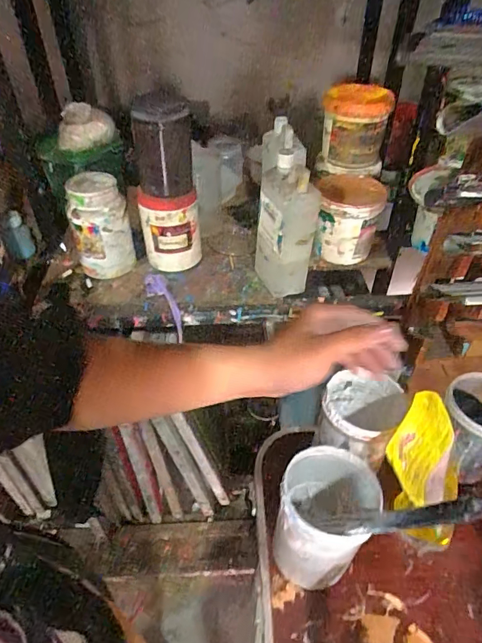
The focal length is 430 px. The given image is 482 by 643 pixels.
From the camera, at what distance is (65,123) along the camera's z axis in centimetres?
76.6

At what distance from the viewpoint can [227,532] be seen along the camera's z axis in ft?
3.545

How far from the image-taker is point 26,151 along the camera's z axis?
2.580 ft

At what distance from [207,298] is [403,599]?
50.7 cm

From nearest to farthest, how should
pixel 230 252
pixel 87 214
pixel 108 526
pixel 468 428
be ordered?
pixel 468 428
pixel 87 214
pixel 230 252
pixel 108 526

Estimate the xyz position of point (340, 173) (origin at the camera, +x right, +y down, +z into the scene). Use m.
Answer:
(0.189, -0.280, 0.820)

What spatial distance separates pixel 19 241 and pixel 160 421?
1.381 ft

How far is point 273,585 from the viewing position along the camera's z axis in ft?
1.635

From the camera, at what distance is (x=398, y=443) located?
44.5cm

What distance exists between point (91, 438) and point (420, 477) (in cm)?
56.9

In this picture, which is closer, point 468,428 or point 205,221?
point 468,428

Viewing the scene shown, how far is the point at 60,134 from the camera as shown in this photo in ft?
2.528

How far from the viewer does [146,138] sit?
697 mm

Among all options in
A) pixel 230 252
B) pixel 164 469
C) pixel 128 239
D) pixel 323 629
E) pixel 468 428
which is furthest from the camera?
pixel 164 469

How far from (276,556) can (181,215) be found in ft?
1.700

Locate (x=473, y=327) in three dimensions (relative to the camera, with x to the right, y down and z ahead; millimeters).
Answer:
(810, 22, 1511)

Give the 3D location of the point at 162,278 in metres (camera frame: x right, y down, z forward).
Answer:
(-0.140, -0.076, 0.773)

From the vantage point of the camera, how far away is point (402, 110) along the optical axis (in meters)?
0.770

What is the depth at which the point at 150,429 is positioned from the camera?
0.836 metres

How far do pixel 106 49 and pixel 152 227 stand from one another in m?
0.302

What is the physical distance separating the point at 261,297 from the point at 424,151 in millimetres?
424

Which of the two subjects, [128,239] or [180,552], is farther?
[180,552]
